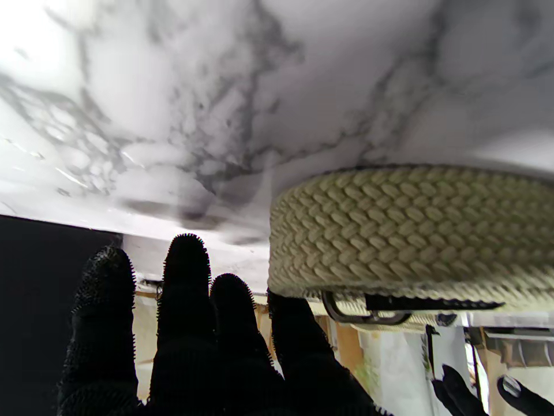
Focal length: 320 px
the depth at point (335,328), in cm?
Depth: 103.0cm.
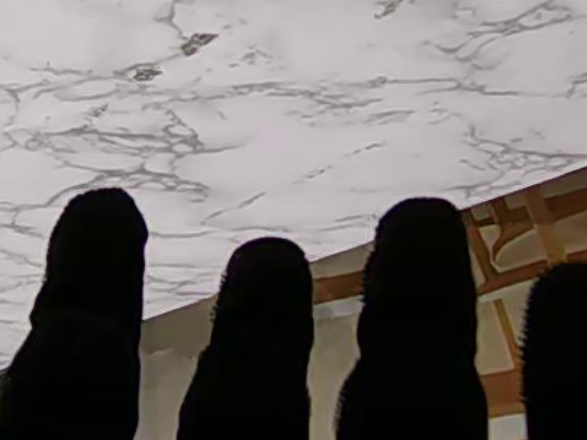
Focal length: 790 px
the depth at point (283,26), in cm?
Depth: 25.8cm.
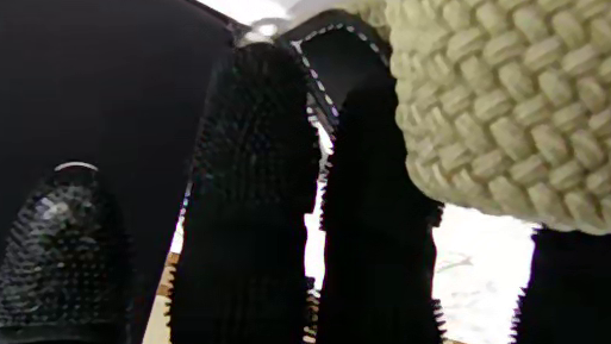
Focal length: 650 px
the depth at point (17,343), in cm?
Depth: 9.9cm.
